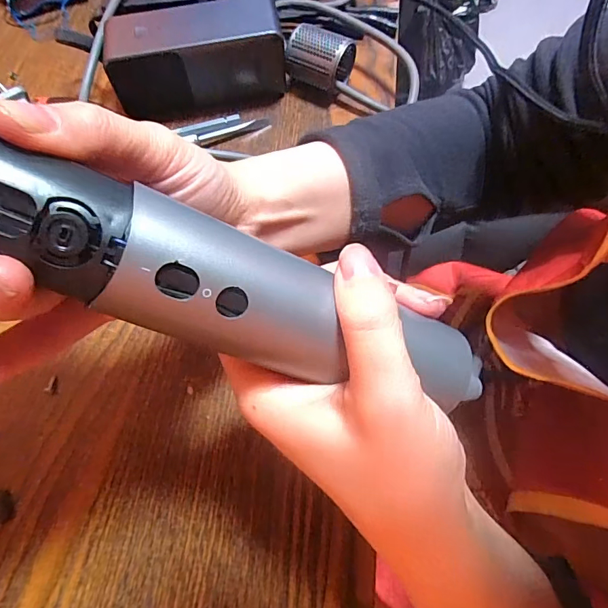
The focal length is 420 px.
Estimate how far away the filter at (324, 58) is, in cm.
33.0
